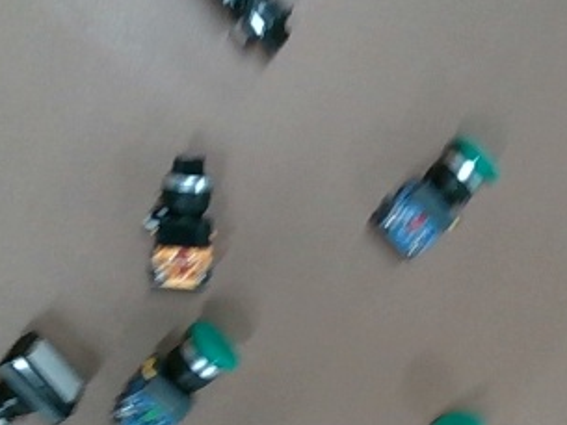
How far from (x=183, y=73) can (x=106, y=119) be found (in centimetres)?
5.2

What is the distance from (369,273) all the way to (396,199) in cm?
5.6

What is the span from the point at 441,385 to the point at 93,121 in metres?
0.288

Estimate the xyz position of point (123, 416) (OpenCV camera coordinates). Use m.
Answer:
(-0.096, 0.123, 0.434)

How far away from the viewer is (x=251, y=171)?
44.5 cm

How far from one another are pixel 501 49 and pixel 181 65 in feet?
0.660

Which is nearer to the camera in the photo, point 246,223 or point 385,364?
point 246,223

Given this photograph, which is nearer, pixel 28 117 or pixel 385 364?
pixel 28 117

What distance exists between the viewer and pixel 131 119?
0.428 metres

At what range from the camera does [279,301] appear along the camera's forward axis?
1.522 ft

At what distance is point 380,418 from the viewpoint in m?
0.492

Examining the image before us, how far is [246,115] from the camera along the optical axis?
43.9cm

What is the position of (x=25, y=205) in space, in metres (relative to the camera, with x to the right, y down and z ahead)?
(-0.150, -0.004, 0.429)

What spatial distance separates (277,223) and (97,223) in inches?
4.28

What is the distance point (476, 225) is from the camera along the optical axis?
1.560ft

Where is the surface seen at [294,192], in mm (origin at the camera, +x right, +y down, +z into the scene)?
(7, -13, 452)

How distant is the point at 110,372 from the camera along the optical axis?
1.493 ft

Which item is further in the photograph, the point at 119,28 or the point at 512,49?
the point at 512,49

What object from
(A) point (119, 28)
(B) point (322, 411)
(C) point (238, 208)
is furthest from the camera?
(B) point (322, 411)

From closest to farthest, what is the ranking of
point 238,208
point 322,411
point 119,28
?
point 119,28 < point 238,208 < point 322,411

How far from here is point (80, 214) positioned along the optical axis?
1.425 feet

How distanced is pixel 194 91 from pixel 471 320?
240 mm

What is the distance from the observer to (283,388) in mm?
476
